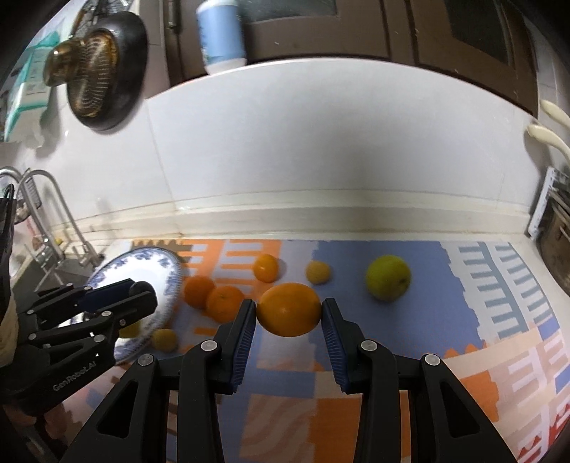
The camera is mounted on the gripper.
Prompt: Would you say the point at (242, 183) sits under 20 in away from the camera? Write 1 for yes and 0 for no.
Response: 1

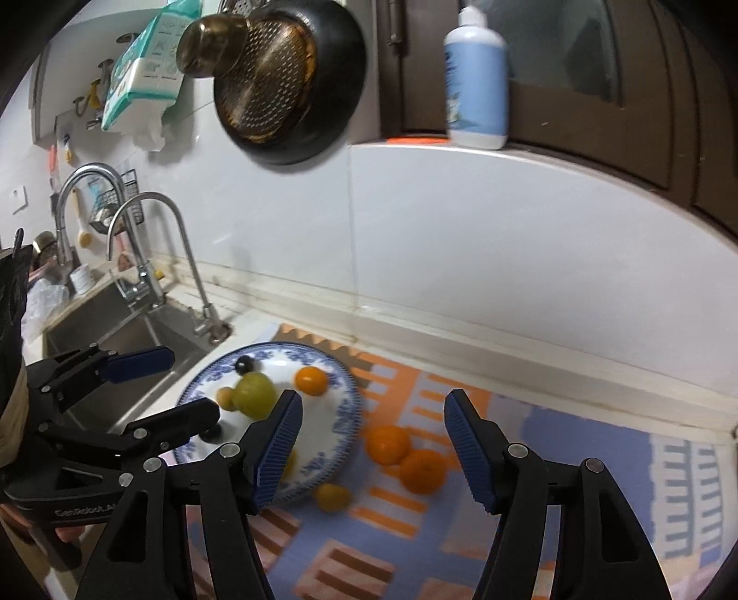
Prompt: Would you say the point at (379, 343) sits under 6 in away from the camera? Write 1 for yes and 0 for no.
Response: 0

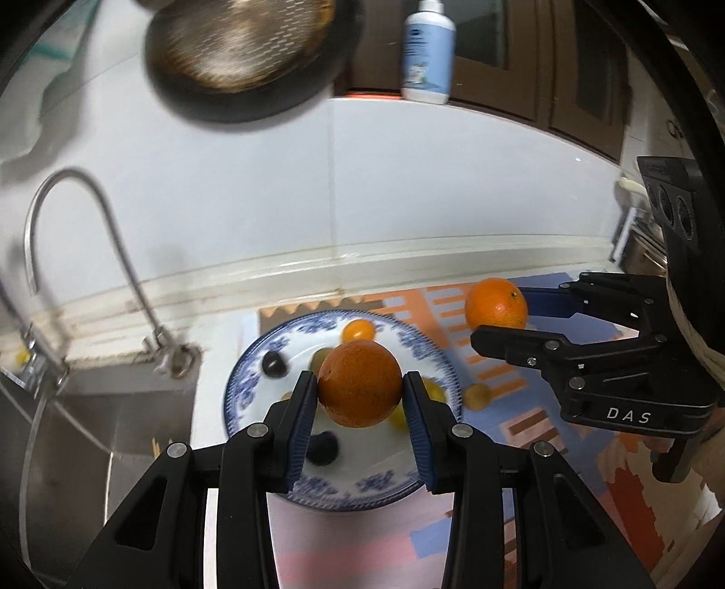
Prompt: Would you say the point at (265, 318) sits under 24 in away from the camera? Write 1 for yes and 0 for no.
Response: 1

